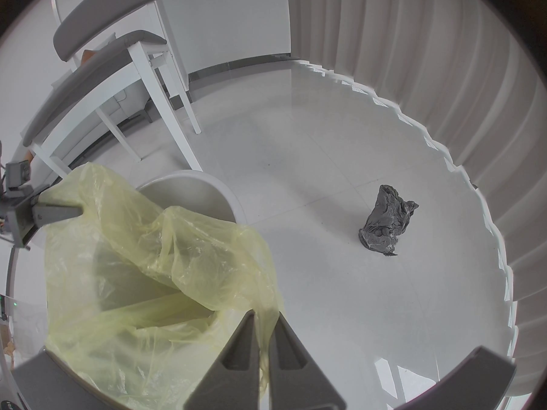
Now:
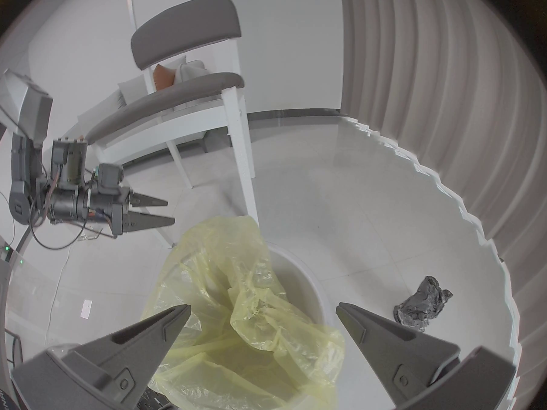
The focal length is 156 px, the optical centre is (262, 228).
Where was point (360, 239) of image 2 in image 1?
[314, 170]
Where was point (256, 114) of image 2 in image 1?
[203, 71]
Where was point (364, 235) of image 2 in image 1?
[318, 165]
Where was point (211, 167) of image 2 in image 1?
[158, 134]
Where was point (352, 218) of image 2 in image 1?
[304, 151]
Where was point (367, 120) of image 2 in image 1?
[319, 60]
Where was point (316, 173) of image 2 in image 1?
[265, 115]
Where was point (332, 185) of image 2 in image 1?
[282, 124]
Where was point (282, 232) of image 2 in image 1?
[232, 177]
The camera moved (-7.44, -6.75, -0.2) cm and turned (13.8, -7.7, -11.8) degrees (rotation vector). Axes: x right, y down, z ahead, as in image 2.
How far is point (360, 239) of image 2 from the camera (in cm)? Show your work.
Same point in image 1: (314, 170)
Lens distortion: too large to triangulate
Depth by eye ≈ 47.9 cm
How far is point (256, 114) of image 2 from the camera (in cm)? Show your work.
Same point in image 1: (203, 71)
Lens distortion: too large to triangulate
Depth by eye ≈ 152.2 cm
